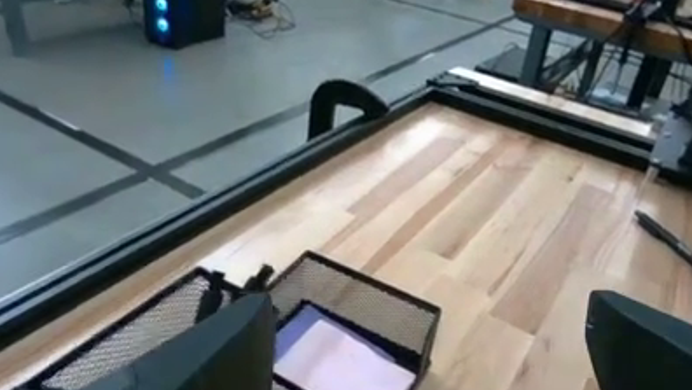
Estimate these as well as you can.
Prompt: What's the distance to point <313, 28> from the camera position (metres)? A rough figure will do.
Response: 4.2

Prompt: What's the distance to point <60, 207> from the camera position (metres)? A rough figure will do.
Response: 2.1

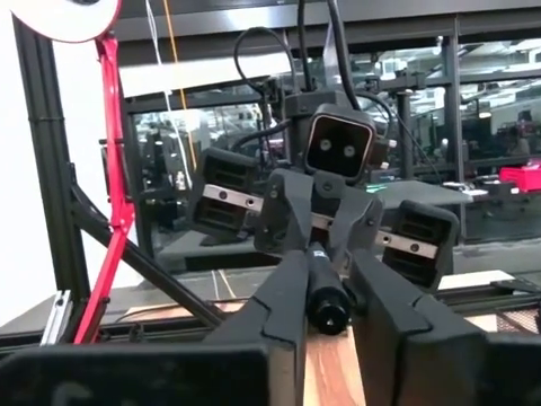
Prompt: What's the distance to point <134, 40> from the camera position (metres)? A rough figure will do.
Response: 3.3

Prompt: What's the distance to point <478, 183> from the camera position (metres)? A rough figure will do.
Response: 2.3

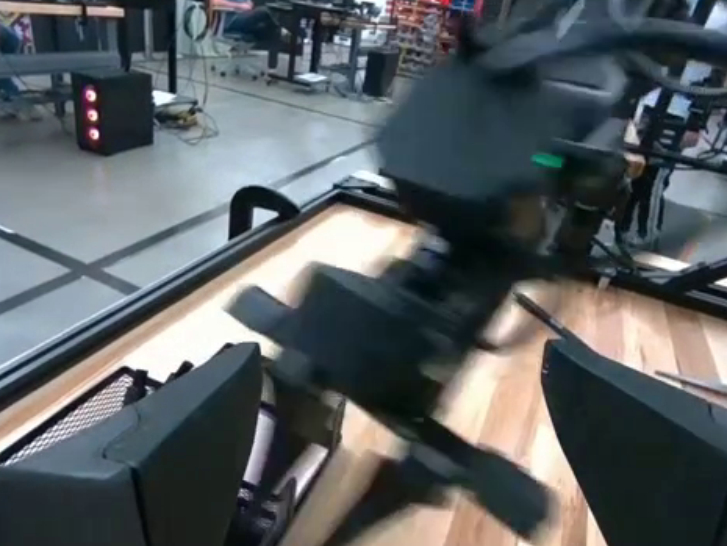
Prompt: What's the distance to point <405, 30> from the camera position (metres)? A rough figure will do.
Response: 5.4

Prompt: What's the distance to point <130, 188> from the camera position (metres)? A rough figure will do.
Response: 3.0

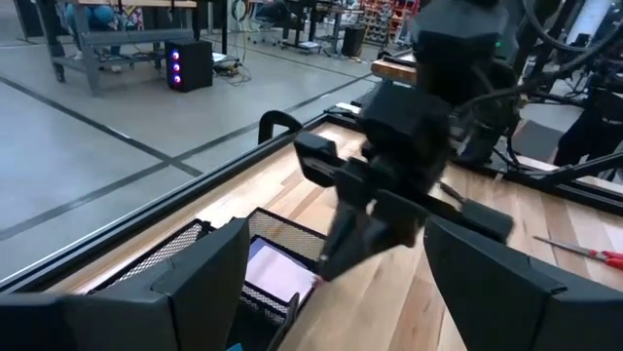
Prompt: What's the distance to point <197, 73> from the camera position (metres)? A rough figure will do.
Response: 3.6

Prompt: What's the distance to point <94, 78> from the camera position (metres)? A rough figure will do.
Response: 3.0

